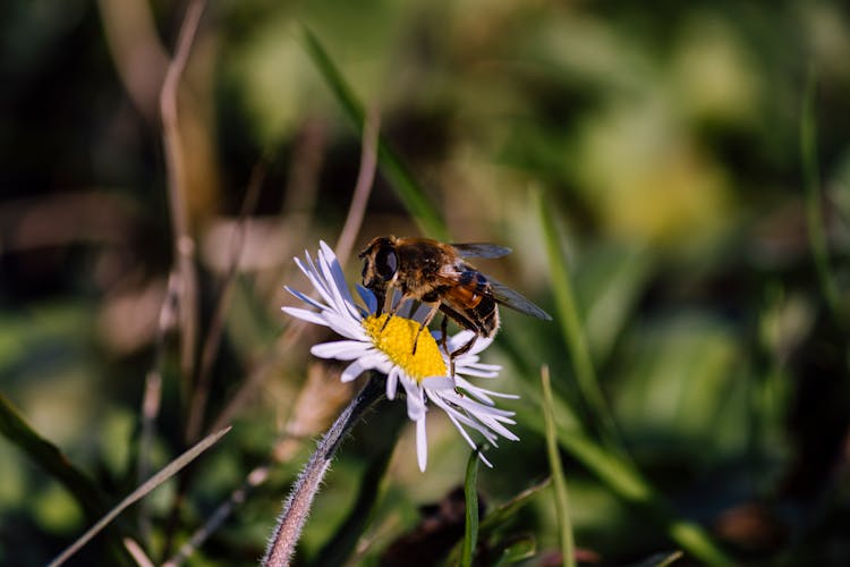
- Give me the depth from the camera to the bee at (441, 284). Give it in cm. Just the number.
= 8.8
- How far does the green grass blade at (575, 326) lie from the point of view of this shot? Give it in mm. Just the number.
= 113
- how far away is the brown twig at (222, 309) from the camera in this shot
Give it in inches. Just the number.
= 4.2
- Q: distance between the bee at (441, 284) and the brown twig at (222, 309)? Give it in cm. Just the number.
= 2.4
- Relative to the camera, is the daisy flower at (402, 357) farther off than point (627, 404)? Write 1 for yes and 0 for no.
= 0
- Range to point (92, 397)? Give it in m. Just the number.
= 0.144
